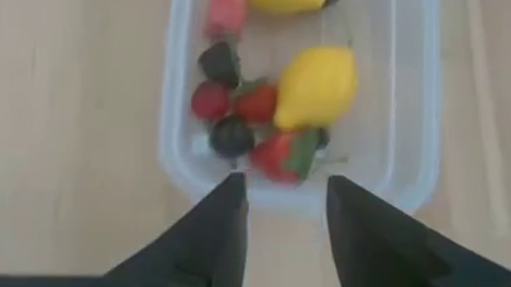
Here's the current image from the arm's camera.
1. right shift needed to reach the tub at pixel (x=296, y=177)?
yes
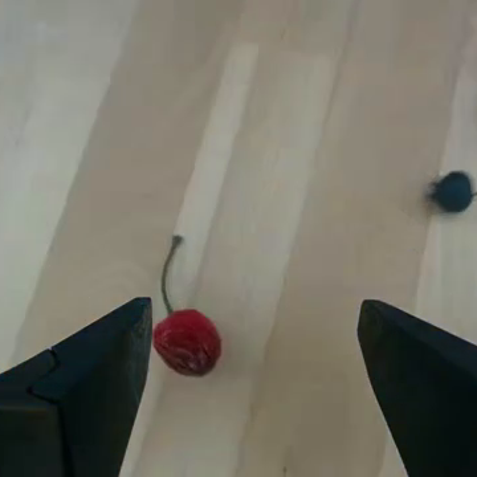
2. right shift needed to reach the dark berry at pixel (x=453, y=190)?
yes
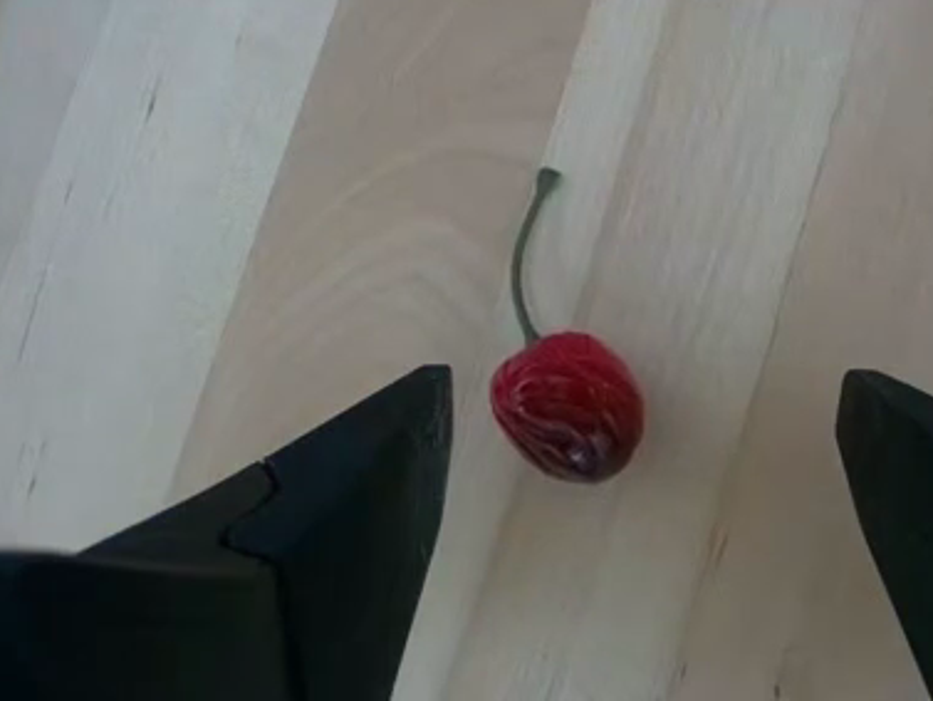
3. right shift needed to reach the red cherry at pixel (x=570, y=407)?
no
